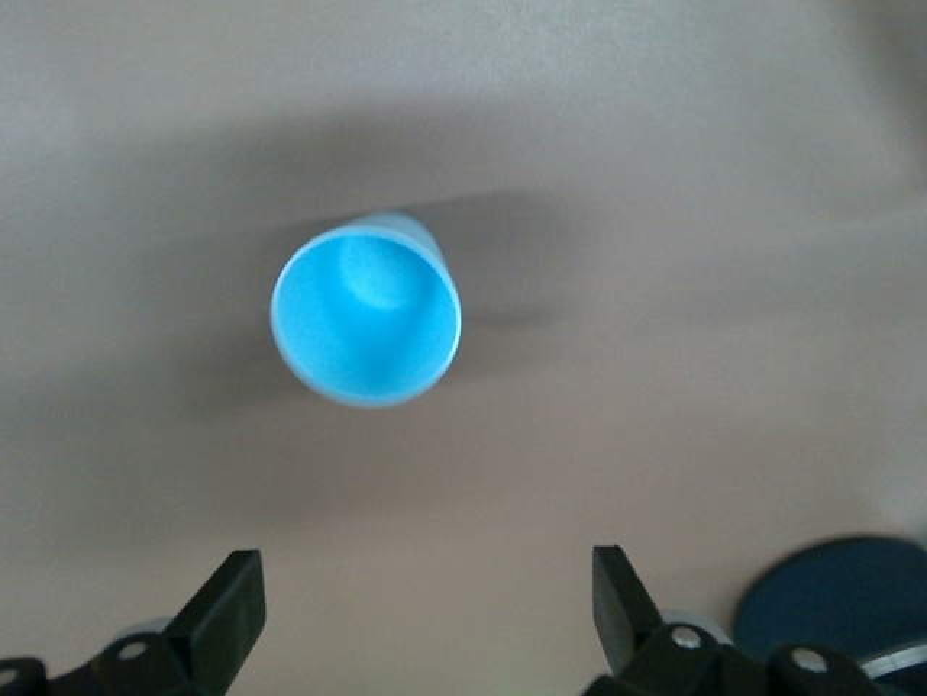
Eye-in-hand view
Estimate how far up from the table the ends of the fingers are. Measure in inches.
6.7 in
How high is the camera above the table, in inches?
11.5 in
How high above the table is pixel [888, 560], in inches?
0.7 in
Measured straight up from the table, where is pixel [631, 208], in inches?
0.0 in
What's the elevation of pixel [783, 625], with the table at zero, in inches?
1.5 in
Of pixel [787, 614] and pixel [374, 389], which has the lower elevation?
pixel [787, 614]
